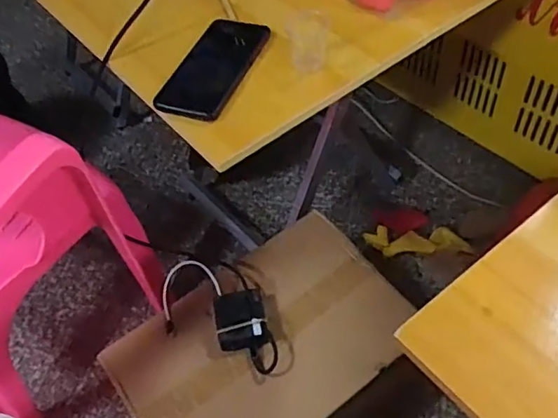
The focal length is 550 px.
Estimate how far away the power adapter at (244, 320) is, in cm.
80.6
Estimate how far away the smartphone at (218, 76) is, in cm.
62.0
